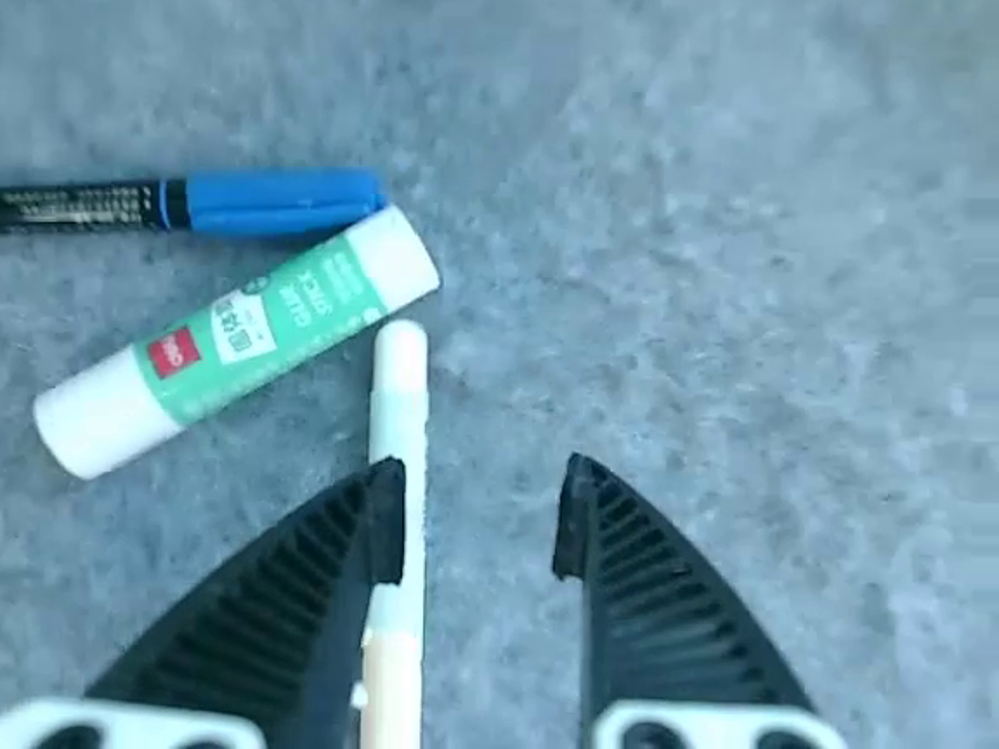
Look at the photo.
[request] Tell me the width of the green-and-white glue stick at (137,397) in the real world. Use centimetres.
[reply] 1.9 centimeters.
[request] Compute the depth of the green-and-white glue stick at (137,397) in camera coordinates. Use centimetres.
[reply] 15.1 centimeters.
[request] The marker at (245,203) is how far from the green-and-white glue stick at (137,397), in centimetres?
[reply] 4.5 centimeters.
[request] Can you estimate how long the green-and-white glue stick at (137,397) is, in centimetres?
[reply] 8.1 centimeters.
